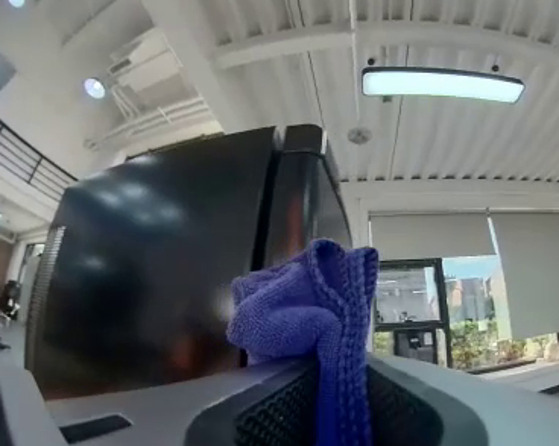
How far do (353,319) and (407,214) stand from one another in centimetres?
319.0

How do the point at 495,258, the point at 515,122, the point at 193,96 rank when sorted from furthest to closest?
the point at 193,96 > the point at 495,258 > the point at 515,122

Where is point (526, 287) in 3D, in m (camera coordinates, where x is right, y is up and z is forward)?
(3.191, -0.832, 1.843)

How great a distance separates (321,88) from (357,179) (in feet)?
4.75

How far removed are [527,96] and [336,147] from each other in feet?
6.78

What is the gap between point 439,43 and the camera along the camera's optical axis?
1073mm

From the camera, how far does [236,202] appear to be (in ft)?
0.51

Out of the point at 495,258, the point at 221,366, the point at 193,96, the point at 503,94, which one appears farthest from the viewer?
the point at 193,96

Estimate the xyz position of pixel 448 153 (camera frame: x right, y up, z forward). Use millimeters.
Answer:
(1918, 863, 2160)

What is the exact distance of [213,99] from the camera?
1.79 metres

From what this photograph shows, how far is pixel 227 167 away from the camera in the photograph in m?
0.17

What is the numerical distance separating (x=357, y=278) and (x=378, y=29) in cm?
174.9

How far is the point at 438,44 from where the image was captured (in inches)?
42.73

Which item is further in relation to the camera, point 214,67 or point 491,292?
point 491,292

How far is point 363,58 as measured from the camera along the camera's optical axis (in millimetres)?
1487

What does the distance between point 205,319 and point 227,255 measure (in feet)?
0.13

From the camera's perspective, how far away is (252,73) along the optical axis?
180.2 cm

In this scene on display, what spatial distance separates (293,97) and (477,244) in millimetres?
2876

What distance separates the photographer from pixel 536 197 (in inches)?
79.26

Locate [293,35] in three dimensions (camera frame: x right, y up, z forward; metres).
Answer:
(0.028, 1.257, 1.339)

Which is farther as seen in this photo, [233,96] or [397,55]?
[233,96]

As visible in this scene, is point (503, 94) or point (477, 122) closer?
point (503, 94)

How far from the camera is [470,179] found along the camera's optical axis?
95.88 inches
